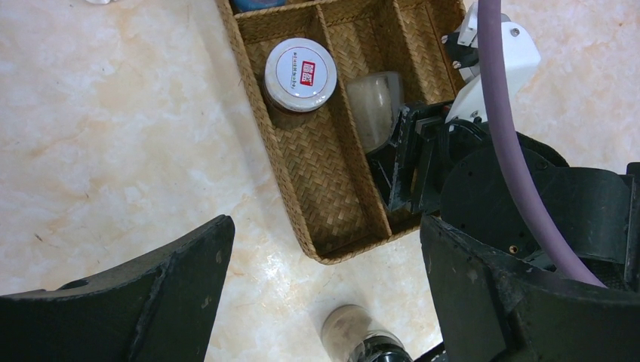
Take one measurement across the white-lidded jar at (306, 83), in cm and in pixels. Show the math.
Actual size ≈ 6.1 cm
Edge pixels: (264, 83), (335, 83)
Size in pixels = 335 − 264 = 71 px
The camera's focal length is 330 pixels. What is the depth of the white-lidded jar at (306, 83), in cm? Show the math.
Distance from the camera = focal length × actual size / size in pixels = 330 × 6.1 / 71 = 28.4 cm
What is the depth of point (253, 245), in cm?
35.6
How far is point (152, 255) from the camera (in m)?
0.10
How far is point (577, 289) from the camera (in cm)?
6.7
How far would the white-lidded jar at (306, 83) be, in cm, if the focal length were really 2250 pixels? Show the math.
Distance from the camera = focal length × actual size / size in pixels = 2250 × 6.1 / 71 = 193.3 cm
